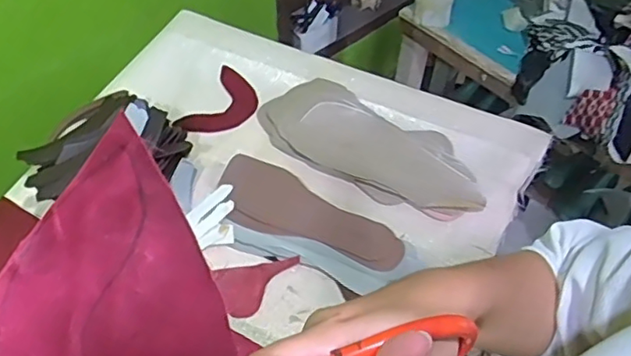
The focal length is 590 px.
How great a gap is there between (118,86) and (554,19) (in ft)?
2.485

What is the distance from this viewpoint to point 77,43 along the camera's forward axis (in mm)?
1181

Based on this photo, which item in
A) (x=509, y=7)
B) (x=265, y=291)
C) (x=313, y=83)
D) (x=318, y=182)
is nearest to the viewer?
(x=265, y=291)

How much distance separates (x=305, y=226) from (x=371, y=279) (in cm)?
10.5

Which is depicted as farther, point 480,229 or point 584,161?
point 584,161

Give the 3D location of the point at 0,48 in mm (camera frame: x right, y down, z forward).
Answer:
(-590, -243, 1106)

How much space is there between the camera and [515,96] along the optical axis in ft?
3.398

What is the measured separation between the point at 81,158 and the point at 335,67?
1.256 feet

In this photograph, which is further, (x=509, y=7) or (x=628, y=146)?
(x=509, y=7)

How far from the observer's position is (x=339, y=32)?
1.630 m

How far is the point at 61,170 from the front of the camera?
70.0cm

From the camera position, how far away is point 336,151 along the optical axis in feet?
2.563

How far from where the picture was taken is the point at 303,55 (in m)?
0.906

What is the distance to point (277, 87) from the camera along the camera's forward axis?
2.880ft

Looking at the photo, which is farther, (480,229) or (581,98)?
(581,98)

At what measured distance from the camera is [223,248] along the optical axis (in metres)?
0.716

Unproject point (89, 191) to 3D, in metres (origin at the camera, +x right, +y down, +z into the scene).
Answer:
(-0.084, 0.005, 0.217)

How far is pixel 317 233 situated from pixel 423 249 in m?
0.132

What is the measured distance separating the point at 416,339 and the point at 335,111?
59.2 centimetres

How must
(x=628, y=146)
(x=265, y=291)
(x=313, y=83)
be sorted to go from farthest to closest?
(x=628, y=146), (x=313, y=83), (x=265, y=291)

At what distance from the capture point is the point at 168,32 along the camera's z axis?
95.5 cm

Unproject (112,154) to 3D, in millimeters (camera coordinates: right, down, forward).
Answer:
(-78, -9, 227)

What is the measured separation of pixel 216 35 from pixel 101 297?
0.775 metres
